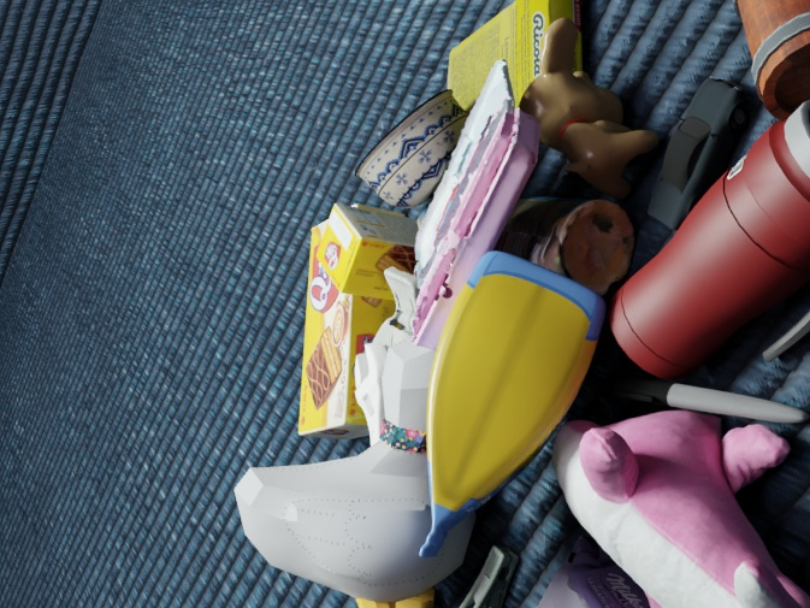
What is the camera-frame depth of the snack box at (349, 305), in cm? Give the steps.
Edge pixels: (365, 206), (346, 437)
Actual size across the line of sight ≈ 24.4 cm
Size in pixels = sqrt((365 - 346)^2 + (437 - 206)^2) = 232 px
Focal length ≈ 1100 px
Depth = focal length * actual size / size in pixels = 1100 * 24.4 / 232 = 115.7 cm
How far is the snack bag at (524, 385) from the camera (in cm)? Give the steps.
Edge pixels: (550, 271), (426, 556)
Actual size across the line of sight ≈ 22.3 cm
Size in pixels = sqrt((550 - 426)^2 + (556 - 271)^2) = 311 px
Depth = focal length * actual size / size in pixels = 1100 * 22.3 / 311 = 78.9 cm
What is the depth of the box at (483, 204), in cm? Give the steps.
Edge pixels: (518, 108), (413, 341)
Actual size across the line of sight ≈ 20.2 cm
Size in pixels = sqrt((518 - 413)^2 + (341 - 108)^2) = 256 px
Depth = focal length * actual size / size in pixels = 1100 * 20.2 / 256 = 86.8 cm
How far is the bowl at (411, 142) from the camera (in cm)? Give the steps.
Edge pixels: (463, 110), (379, 197)
Actual size across the line of sight ≈ 10.8 cm
Size in pixels = sqrt((463 - 379)^2 + (197 - 110)^2) = 121 px
Depth = focal length * actual size / size in pixels = 1100 * 10.8 / 121 = 98.2 cm
